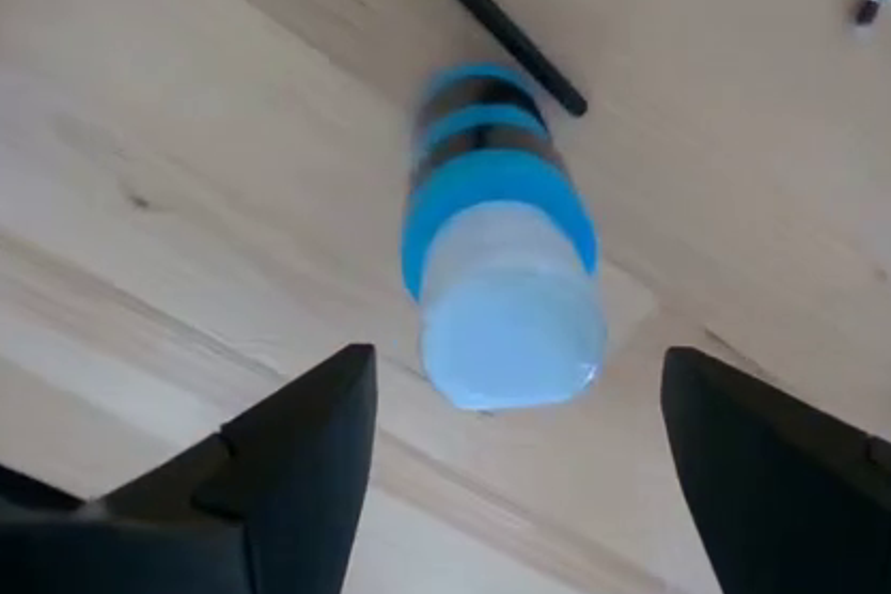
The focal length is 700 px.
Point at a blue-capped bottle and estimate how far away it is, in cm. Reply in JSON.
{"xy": [501, 242], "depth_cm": 9.7}
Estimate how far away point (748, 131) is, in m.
0.188
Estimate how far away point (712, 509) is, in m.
0.090
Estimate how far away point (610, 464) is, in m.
0.246
